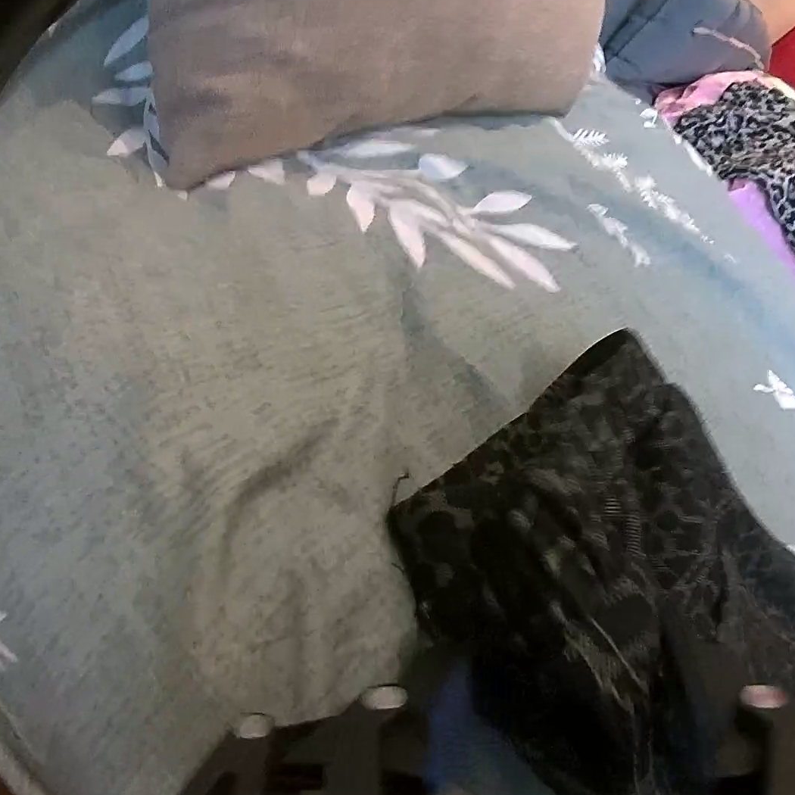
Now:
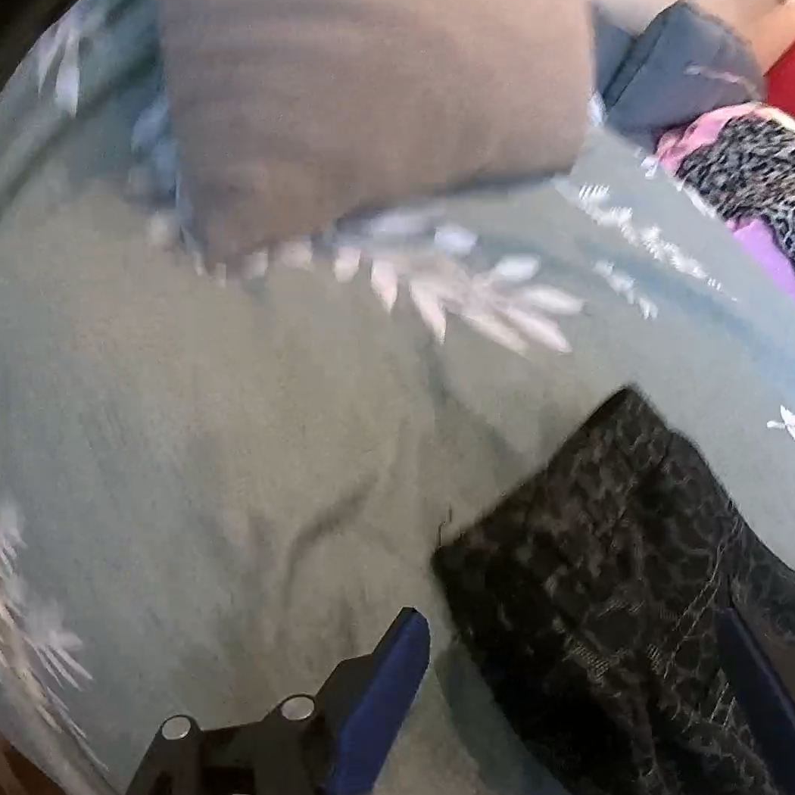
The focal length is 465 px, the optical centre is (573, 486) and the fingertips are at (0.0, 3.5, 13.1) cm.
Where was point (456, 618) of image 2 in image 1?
[415, 592]
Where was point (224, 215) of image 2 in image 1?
[192, 127]
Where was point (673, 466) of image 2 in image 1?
[671, 423]
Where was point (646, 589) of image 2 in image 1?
[645, 563]
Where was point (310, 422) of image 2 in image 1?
[265, 355]
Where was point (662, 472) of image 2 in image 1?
[660, 429]
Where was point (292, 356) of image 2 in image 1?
[252, 279]
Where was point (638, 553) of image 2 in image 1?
[635, 519]
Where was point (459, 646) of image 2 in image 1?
[416, 625]
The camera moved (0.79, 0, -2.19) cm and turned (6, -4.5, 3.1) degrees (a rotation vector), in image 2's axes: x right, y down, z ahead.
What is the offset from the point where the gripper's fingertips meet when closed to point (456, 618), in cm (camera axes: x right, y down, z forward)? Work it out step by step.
Match in image 1: (415, 592)
Lens distortion: too large to triangulate
Depth: about 14.3 cm
Right of the camera: about -3.8 cm
Down from the camera: about 4.3 cm
Offset = (right, down, depth) - fingertips = (-3.8, 4.3, 14.3) - (0.0, 3.5, 13.1) = (-3.8, 0.8, 1.2) cm
Between the fingers? maybe
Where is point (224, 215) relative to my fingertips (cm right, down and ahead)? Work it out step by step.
Match in image 1: (192, 127)
Lens distortion: too large to triangulate
Depth: about 15.0 cm
Right of the camera: about -17.2 cm
Down from the camera: about -13.4 cm
Offset = (right, down, depth) - fingertips = (-17.2, -13.4, 15.0) - (0.0, 3.5, 13.1) = (-17.2, -16.9, 1.9) cm
Between the fingers? no
